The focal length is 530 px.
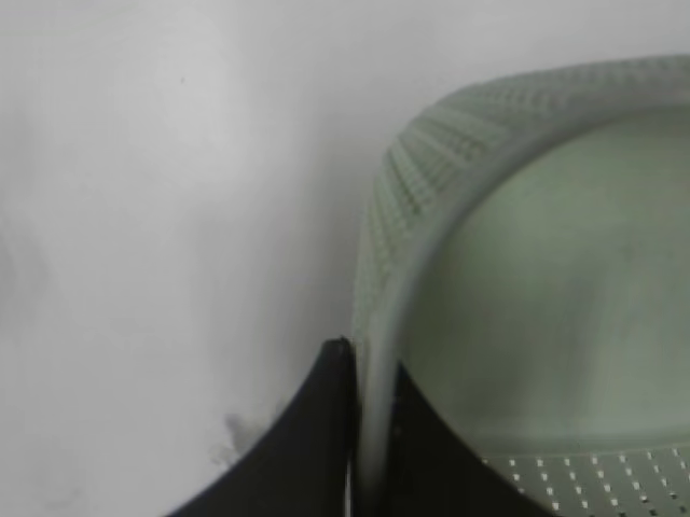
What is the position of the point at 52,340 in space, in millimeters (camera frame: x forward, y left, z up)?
(241, 132, -45)

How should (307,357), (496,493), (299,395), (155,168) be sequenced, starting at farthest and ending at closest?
(307,357) > (155,168) > (299,395) > (496,493)

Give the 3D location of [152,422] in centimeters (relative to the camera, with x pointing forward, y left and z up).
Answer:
(25.7, 9.3, -8.8)

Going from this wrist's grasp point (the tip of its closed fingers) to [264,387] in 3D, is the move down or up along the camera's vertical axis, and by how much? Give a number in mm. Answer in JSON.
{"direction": "down", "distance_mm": 40}

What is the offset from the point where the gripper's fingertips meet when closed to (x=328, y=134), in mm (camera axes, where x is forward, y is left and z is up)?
(113, 10, 79)

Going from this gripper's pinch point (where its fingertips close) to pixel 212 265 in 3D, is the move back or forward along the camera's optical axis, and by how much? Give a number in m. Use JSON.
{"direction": "forward", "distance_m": 0.121}

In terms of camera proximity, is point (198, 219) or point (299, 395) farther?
point (198, 219)

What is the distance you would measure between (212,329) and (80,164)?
9.2cm

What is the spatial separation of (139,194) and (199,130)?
0.125ft

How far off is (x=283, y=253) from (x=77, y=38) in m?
0.120

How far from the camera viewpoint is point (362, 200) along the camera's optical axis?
24.3 centimetres

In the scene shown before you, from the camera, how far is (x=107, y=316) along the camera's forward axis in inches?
9.49

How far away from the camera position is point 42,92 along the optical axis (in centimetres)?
21.5

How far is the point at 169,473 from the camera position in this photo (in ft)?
0.869

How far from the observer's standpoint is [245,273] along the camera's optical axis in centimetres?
24.5

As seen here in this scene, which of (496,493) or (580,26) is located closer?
(496,493)

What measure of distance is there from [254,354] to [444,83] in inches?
6.03

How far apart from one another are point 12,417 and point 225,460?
10.0 centimetres

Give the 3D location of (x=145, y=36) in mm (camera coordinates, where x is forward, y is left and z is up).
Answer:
(215, 80, 82)

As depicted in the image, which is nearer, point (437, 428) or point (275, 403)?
point (437, 428)

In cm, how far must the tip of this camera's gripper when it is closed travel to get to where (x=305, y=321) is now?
13.6

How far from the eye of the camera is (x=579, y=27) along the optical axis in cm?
23.5

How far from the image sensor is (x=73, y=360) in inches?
9.61

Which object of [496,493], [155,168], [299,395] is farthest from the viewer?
[155,168]

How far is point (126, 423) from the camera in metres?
0.255

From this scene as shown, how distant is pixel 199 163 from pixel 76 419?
135 millimetres

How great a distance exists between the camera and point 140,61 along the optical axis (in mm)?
217
